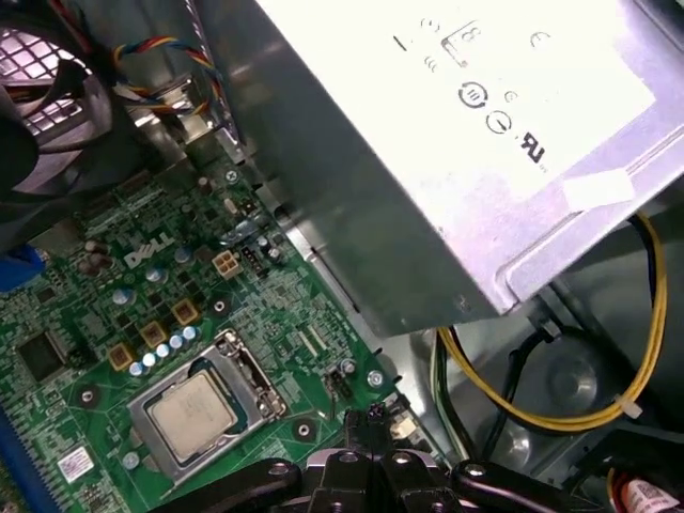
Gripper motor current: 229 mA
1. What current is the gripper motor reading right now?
The gripper motor current reads 229 mA.
2. farther from camera: the white label located at x=448, y=139 than the metal-framed socket located at x=262, y=375?
No.
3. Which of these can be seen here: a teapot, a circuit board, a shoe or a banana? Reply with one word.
Circuit board
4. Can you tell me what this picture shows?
It shows the inside of an open computer case, with a green Dell circuit board, a processor in its socket, a large metal box, cables and a black gripper at the bottom edge.
5. camera to the green motherboard located at x=159, y=278 distance pls
Roughly is fine.
214 mm.
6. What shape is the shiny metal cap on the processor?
It is roughly square with rounded corners.
